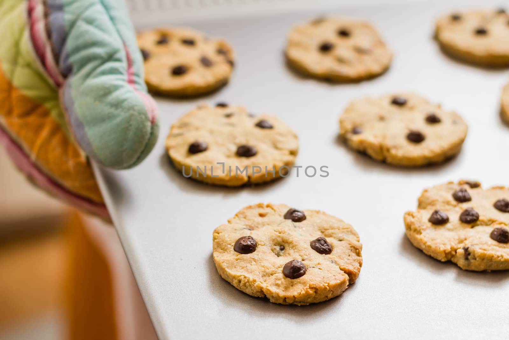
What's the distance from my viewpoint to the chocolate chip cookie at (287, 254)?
Maybe 0.429 m.
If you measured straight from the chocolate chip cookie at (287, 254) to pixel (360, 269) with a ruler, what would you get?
0.037 m
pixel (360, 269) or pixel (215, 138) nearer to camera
That would be pixel (360, 269).
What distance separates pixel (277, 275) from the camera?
The camera is 0.414 m from pixel (277, 275).
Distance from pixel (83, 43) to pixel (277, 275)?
About 0.167 m.
